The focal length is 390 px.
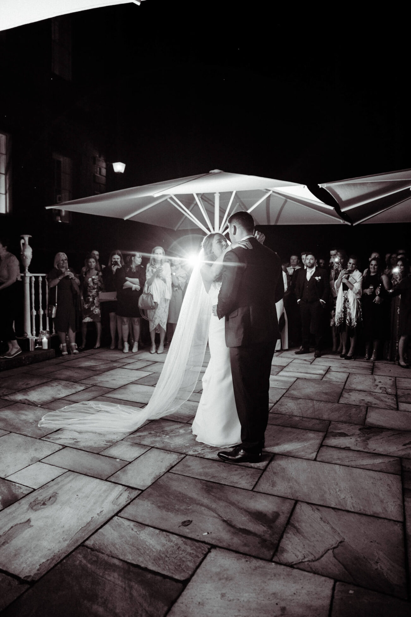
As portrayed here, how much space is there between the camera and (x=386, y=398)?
14.1 ft

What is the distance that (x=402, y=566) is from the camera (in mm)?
1762

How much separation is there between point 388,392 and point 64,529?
383cm

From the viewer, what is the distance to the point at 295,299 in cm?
750

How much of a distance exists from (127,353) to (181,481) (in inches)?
170

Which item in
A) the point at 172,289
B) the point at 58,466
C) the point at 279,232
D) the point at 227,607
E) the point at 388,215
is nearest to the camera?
the point at 227,607

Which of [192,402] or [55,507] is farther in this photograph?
[192,402]

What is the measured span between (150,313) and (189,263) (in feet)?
5.33

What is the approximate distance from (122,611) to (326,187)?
13.0ft

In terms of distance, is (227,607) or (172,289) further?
(172,289)

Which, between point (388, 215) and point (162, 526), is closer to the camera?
point (162, 526)

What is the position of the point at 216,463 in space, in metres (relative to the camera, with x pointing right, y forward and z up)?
(0.08, 2.75, -1.09)

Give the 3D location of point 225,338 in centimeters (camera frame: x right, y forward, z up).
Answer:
(15, 279, -21)

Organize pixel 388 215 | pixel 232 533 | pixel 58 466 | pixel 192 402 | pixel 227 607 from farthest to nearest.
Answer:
pixel 388 215 > pixel 192 402 > pixel 58 466 > pixel 232 533 > pixel 227 607

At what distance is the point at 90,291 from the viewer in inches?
262

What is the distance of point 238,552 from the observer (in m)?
1.84

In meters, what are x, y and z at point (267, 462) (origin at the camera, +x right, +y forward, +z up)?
(0.44, 2.77, -1.10)

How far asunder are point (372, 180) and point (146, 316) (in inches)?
175

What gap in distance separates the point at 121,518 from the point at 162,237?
36.4 feet

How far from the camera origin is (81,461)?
9.05ft

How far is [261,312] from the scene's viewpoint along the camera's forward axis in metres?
2.71

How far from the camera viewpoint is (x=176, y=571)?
171 centimetres

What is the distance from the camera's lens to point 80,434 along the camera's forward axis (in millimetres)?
3254
